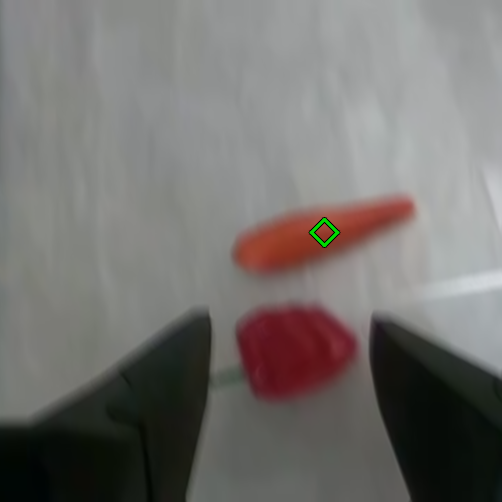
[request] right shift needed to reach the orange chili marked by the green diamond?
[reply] Yes.
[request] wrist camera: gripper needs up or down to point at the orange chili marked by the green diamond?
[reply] Up.
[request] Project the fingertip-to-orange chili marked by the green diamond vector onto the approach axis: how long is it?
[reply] 40 mm.
